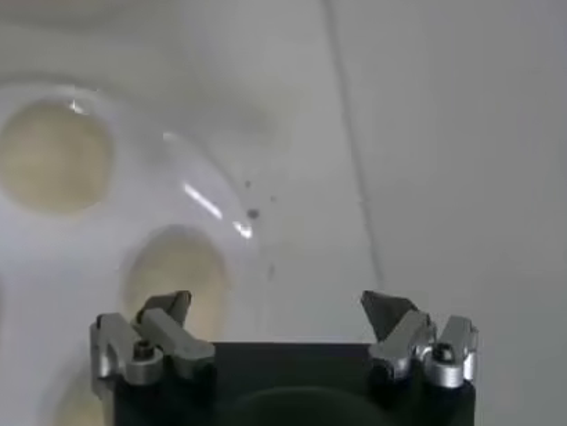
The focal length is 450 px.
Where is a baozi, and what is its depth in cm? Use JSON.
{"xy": [54, 155], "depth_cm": 32.3}
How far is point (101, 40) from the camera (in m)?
0.36
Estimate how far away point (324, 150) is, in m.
0.44
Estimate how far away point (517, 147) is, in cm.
36.5
